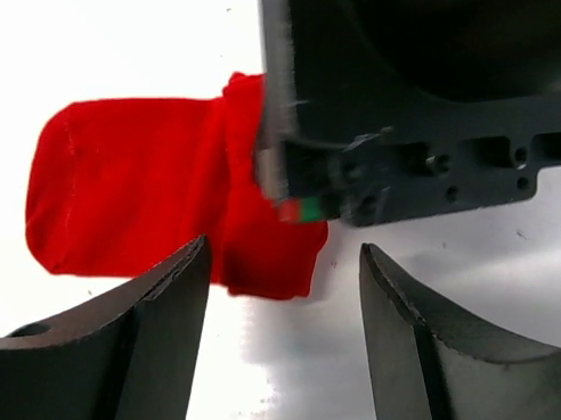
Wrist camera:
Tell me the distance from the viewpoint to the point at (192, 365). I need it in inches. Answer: approximately 5.1 in
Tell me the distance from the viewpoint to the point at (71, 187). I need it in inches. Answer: approximately 8.0 in
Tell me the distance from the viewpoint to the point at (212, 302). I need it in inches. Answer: approximately 7.5 in
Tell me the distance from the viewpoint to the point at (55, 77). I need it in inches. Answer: approximately 8.7 in
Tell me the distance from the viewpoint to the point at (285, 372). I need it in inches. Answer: approximately 7.2 in
